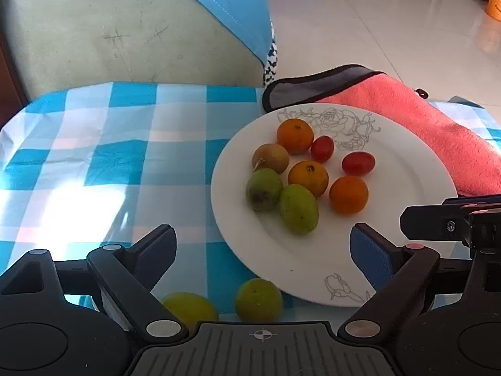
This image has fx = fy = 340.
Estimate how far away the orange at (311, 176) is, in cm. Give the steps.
Physical span ≈ 3.0 cm
Endpoints: (292, 167), (327, 185)
Span in pixels = sqrt((327 - 292)^2 + (185 - 167)^2) = 39 px
Depth = focal length * physical span / span in pixels = 340 * 3.0 / 39 = 26.2 cm
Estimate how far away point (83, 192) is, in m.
0.26
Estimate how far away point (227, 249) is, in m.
0.24
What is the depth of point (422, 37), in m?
1.34
